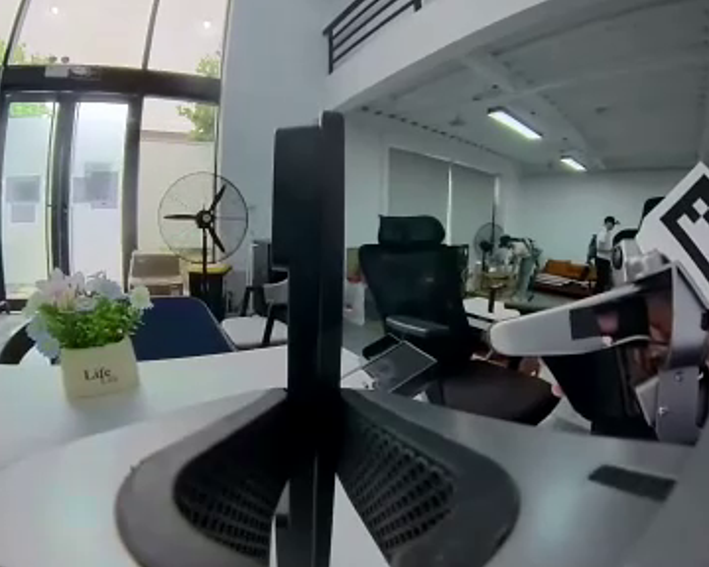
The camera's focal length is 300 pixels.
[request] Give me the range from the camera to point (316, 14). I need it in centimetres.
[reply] Approximately 303.0 centimetres.
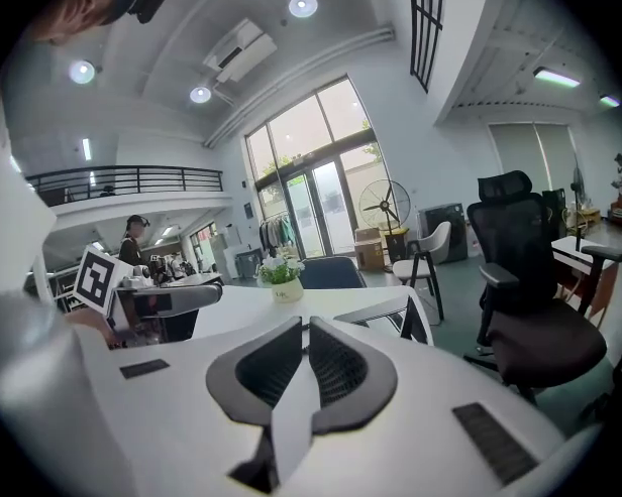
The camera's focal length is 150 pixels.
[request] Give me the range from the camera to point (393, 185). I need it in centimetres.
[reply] Approximately 240.4 centimetres.
